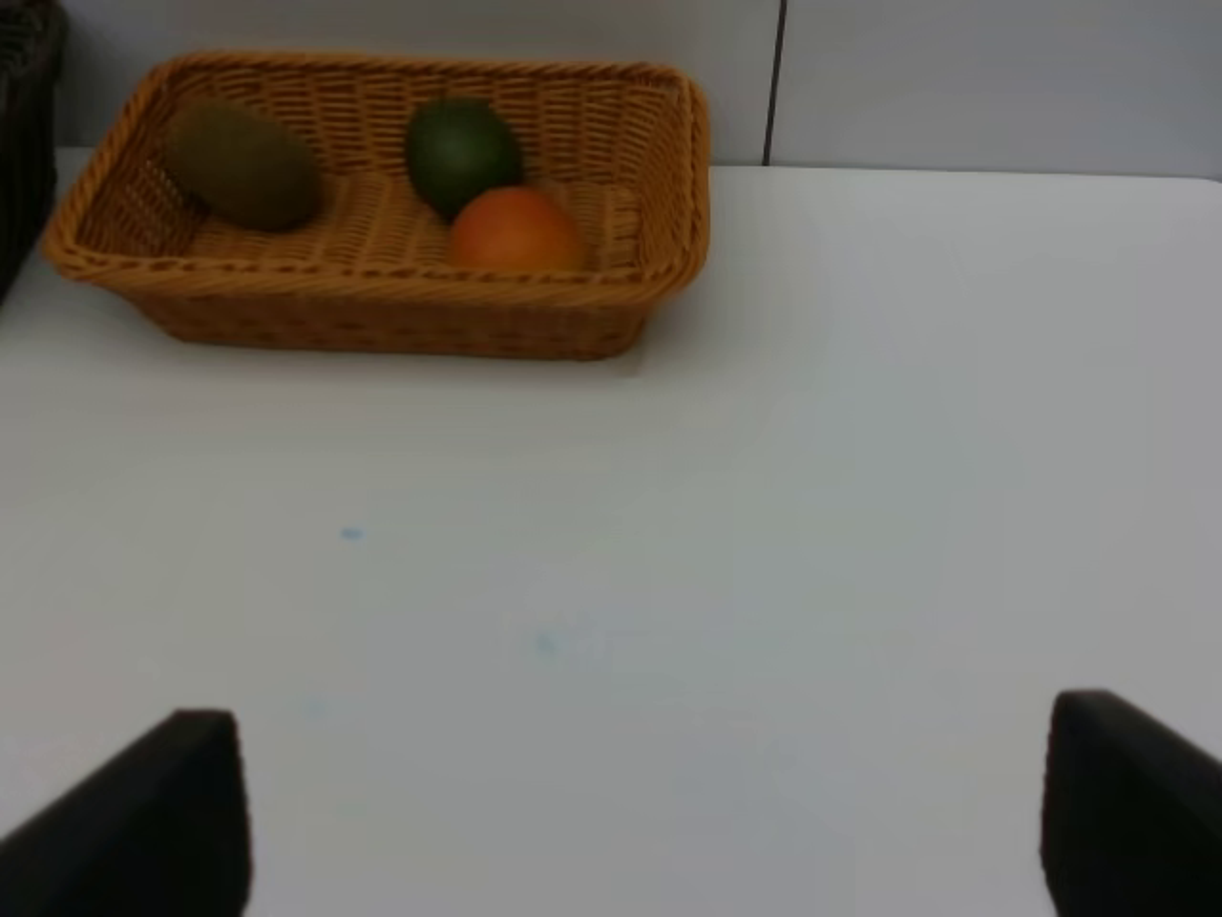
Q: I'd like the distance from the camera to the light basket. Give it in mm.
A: ~546 millimeters.
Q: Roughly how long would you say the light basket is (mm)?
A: ~297 millimeters.
